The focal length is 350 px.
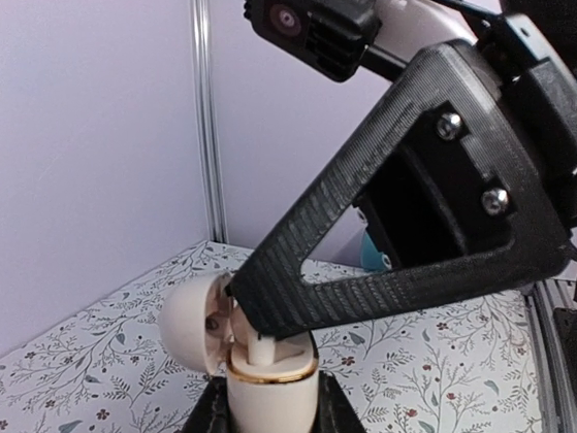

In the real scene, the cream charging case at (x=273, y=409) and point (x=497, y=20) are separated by 11 cm, point to point.
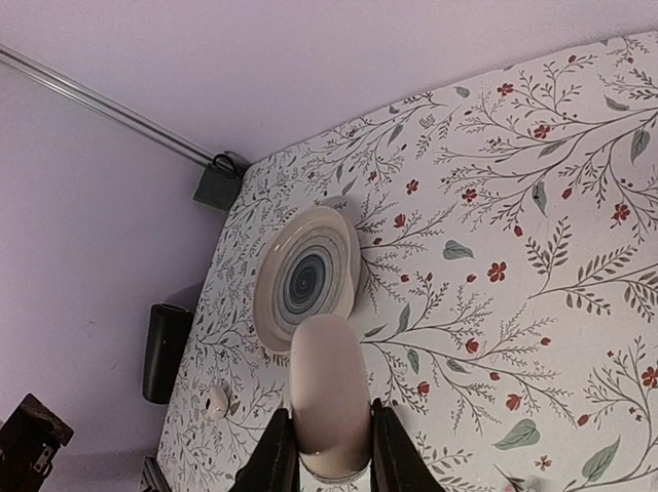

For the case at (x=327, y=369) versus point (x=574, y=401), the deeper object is point (x=574, y=401).
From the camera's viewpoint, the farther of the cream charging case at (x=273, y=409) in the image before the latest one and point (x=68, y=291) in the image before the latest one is point (x=68, y=291) in the image before the latest one.
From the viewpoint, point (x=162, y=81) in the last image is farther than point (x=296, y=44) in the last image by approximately 14 cm.
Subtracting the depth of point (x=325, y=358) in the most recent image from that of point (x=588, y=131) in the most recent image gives 13 cm.
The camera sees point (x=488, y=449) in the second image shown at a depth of 20 cm.
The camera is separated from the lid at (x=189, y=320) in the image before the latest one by 7 cm.
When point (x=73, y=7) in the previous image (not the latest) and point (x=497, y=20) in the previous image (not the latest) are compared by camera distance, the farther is point (x=73, y=7) in the previous image (not the latest).
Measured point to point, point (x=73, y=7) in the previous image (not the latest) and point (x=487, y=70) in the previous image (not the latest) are 63 cm apart.
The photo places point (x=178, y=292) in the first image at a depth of 7 cm.
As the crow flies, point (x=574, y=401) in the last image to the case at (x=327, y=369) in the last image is 19 cm.
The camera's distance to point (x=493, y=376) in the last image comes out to 22 cm.
